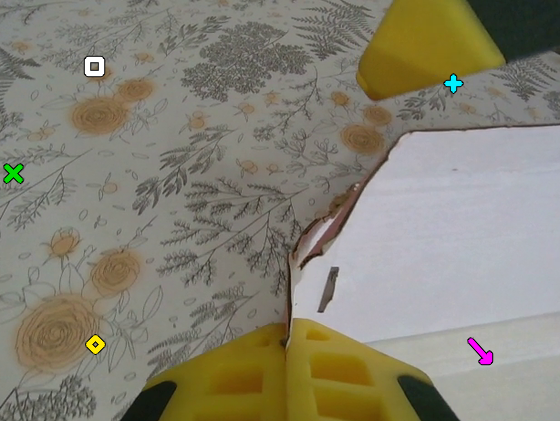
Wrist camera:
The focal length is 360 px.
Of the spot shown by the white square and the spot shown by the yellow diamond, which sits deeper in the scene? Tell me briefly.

The spot shown by the white square lies farther out.

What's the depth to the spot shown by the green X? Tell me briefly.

The spot shown by the green X sits about 24 cm away.

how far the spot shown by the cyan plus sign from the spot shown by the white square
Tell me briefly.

approx 37 cm

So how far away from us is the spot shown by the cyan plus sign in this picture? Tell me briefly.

It's roughly 39 cm from the lens.

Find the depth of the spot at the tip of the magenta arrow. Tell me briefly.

About 22 cm.

